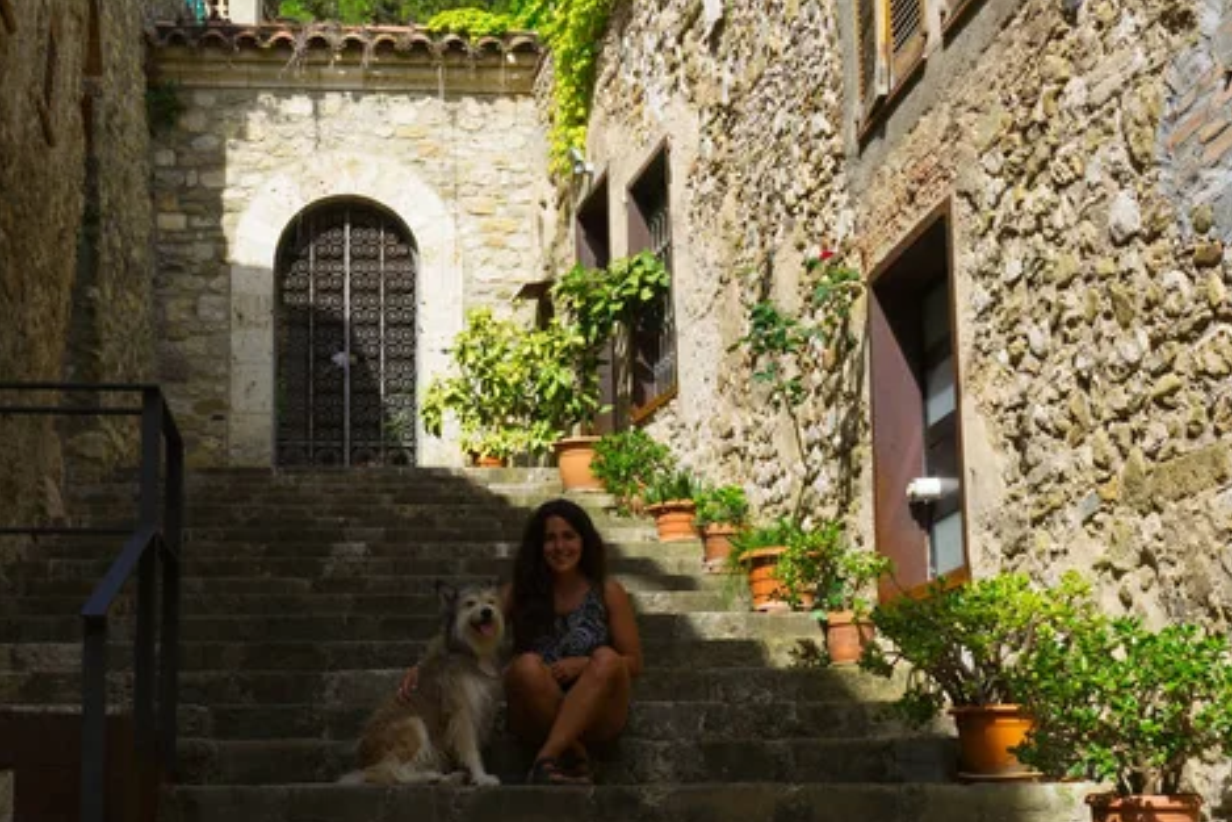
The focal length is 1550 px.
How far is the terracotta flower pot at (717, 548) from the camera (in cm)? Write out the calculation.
Endpoints: (719, 523), (719, 572)
Physical size ≈ 24.9 cm
Size in the image = 572 − 523 = 49 px
Depth = focal length × physical size ÷ size in the image = 1550 × 24.9 ÷ 49 = 787.7 cm
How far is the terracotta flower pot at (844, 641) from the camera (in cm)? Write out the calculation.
Endpoints: (847, 610), (847, 665)
Physical size ≈ 22.4 cm
Size in the image = 665 − 610 = 55 px
Depth = focal length × physical size ÷ size in the image = 1550 × 22.4 ÷ 55 = 631.3 cm
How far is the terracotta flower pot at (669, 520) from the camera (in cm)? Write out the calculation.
Endpoints: (648, 512), (696, 512)
Physical size ≈ 25.8 cm
Size in the image = 696 − 648 = 48 px
Depth = focal length × physical size ÷ size in the image = 1550 × 25.8 ÷ 48 = 833.1 cm
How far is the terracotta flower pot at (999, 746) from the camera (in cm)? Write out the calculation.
Endpoints: (955, 728), (1031, 728)
Physical size ≈ 24.0 cm
Size in the image = 1031 − 955 = 76 px
Depth = focal length × physical size ÷ size in the image = 1550 × 24.0 ÷ 76 = 489.5 cm
